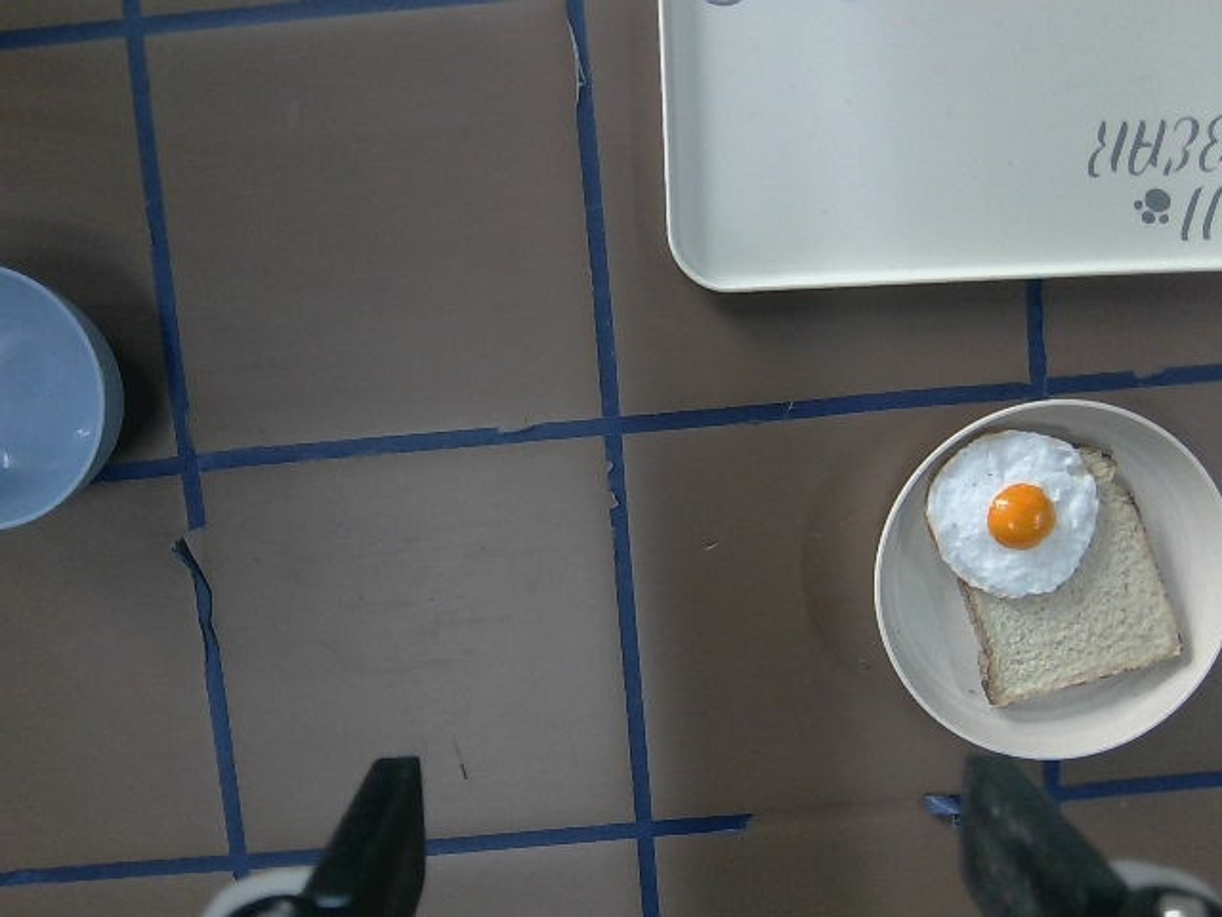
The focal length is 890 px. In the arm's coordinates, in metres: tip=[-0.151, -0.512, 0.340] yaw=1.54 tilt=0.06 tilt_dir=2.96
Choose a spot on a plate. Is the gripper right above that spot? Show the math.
Plate: pixel (927, 629)
Spot straight below the gripper: (638, 532)
Offset right in the image ≈ 0.160 m
Offset up in the image ≈ -0.057 m
Image right, in the arm's axes = (cos(yaw), sin(yaw)) = (cos(1.54), sin(1.54)) = (0.031, 1.000)
Image up, in the arm's axes = (-sin(yaw), cos(yaw)) = (-1.000, 0.031)
Move = offset right × image right + offset up × image up = 0.160 × (0.031, 1.000) + (-0.057) × (-1.000, 0.031) = (0.062, 0.158) m
Goal = tip + move = (-0.151, -0.512) + (0.062, 0.158) = (-0.089, -0.354) m
Length of the move = √(0.062² + 0.158²) = 0.170 m
Lined up (within 0.02 m)? 0.170 ≥ 0.02, so no
